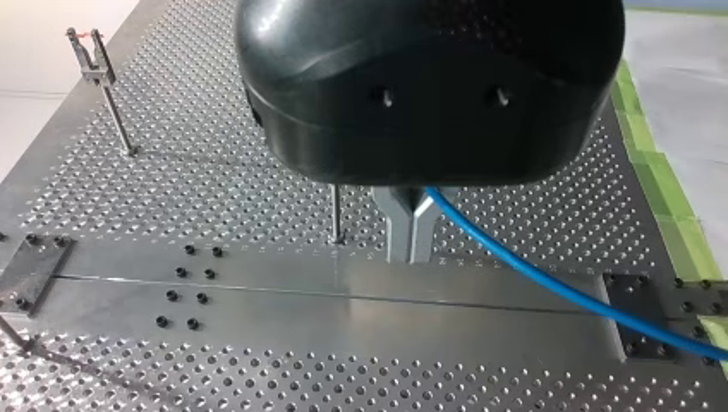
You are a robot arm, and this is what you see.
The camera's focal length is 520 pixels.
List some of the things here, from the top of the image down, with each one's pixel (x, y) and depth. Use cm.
- metal clamp stand: [100, 72], 58.0 cm
- metal post: [129, 150], 67.0 cm
- metal post: [337, 237], 59.0 cm

